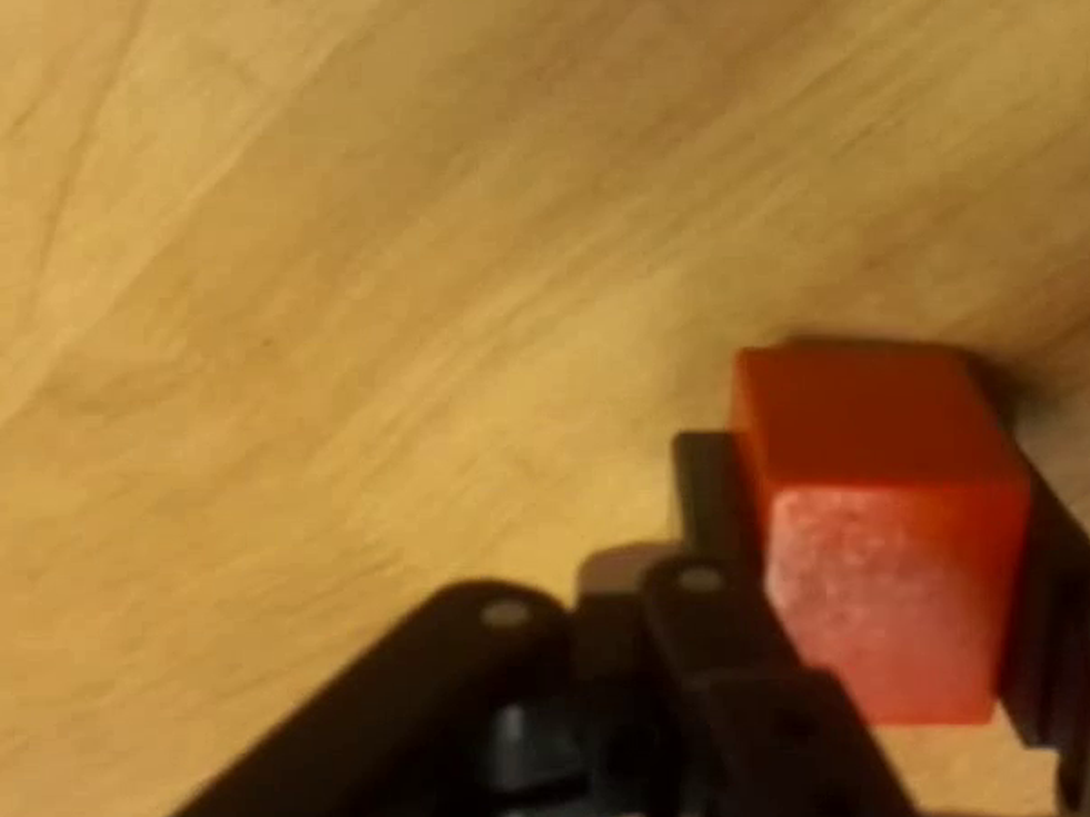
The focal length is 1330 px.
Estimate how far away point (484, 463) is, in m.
0.19
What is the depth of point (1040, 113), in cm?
15.0
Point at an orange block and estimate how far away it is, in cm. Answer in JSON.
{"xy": [889, 476], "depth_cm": 13.8}
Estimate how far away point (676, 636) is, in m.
0.12
